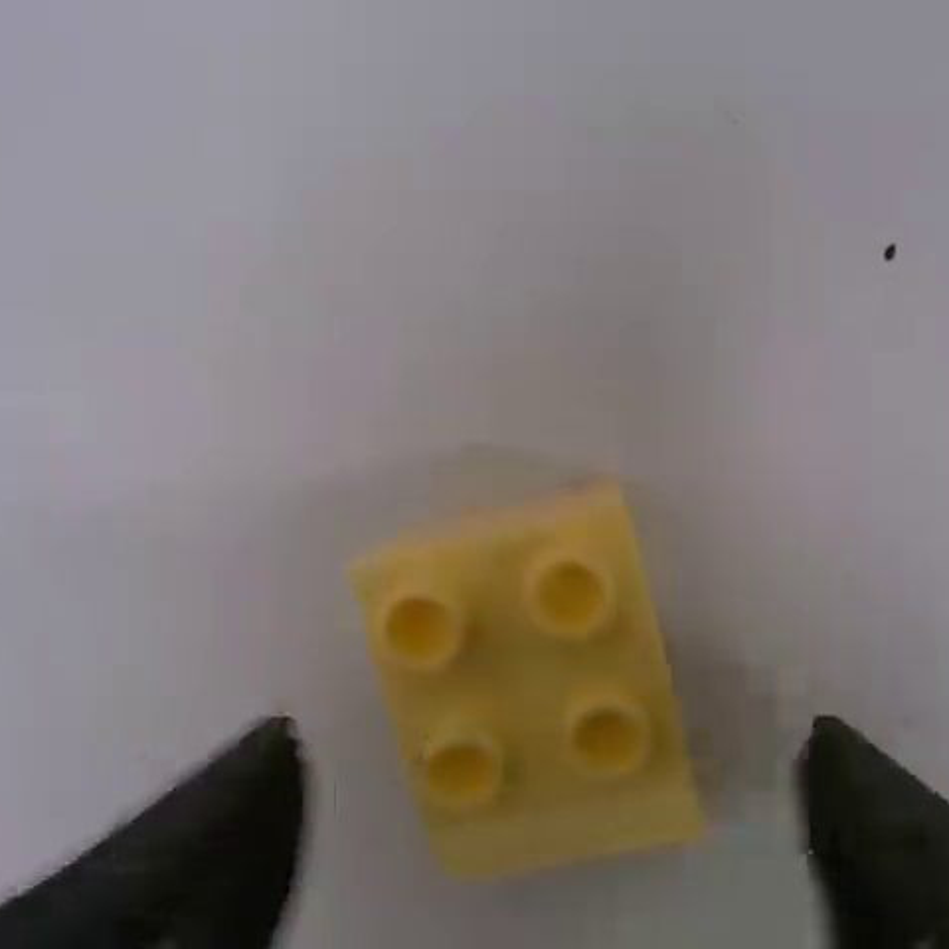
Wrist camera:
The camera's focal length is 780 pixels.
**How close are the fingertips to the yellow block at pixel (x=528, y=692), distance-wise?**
1.5 cm.

